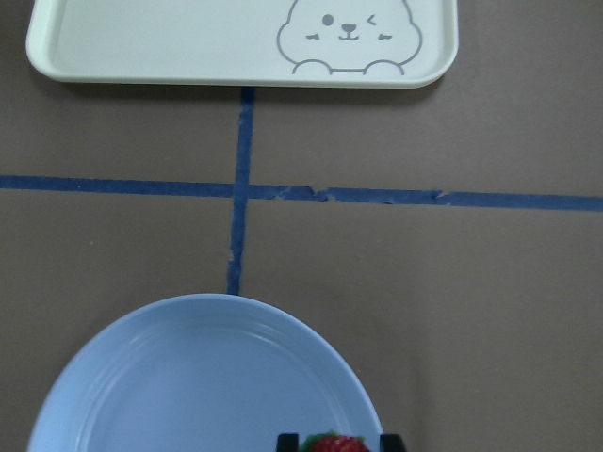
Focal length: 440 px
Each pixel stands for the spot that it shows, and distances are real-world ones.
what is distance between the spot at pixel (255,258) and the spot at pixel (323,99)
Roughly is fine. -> I'd say 120 millimeters.
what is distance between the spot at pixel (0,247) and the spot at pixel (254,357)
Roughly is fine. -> I'd say 190 millimeters.
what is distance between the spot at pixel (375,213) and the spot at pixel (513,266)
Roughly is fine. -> I'd say 91 millimeters.
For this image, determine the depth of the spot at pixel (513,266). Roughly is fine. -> Maybe 271 millimeters.
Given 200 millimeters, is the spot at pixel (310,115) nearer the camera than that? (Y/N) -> N
